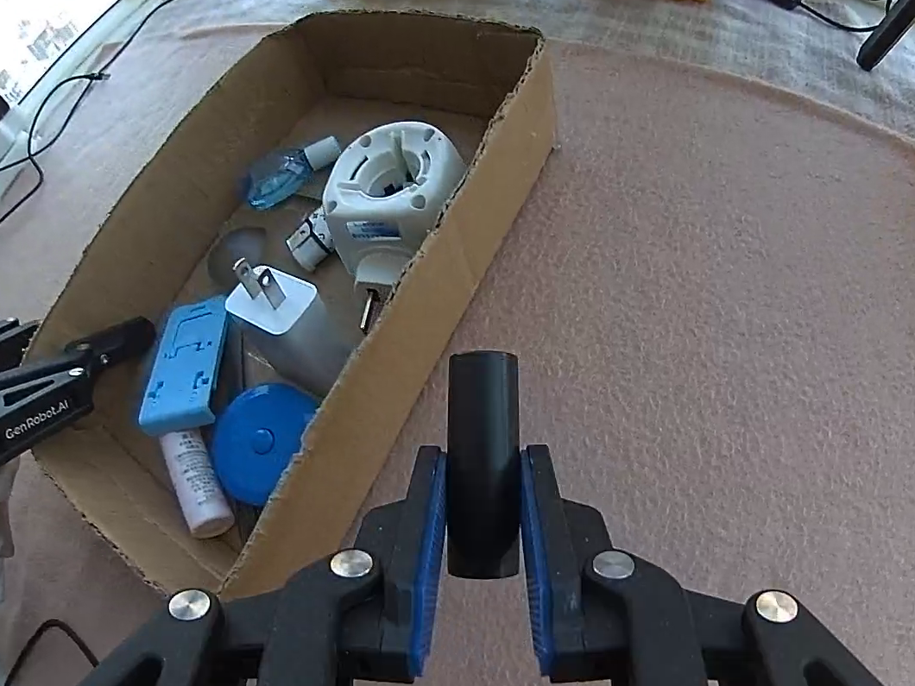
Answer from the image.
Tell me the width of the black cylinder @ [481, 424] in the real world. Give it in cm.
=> 1.6 cm.
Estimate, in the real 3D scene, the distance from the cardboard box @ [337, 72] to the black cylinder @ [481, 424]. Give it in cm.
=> 26.0 cm.
